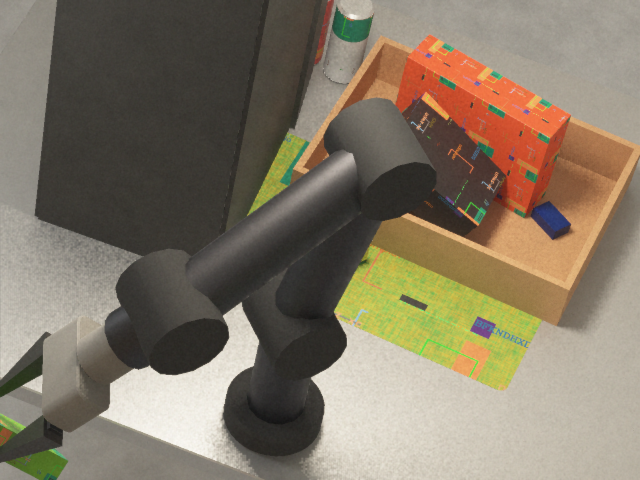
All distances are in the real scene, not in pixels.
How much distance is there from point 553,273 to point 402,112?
0.999 feet

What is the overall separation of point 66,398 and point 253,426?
1.208 feet

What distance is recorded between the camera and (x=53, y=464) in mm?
2943

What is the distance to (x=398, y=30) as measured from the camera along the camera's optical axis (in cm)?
366.7

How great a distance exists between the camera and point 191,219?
3.228 meters

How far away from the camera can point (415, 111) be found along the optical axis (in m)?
3.388

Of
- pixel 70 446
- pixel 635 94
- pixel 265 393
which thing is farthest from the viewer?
pixel 635 94

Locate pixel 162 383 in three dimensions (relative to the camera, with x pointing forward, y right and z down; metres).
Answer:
(3.177, -0.198, 0.181)

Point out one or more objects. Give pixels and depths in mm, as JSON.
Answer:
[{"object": "can", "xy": [348, 39], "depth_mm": 3507}, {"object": "box", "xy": [491, 118], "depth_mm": 3374}]

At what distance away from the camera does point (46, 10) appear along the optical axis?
358.2cm

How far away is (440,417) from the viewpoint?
10.530ft

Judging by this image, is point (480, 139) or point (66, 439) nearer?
point (480, 139)

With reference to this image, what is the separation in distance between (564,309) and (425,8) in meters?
1.471

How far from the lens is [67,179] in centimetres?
325.0

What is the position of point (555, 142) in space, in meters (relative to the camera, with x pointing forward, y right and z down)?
(3.375, 0.315, -0.131)

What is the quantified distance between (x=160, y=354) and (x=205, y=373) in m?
0.461

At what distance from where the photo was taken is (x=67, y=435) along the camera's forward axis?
394.6cm

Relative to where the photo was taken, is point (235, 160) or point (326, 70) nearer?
point (235, 160)
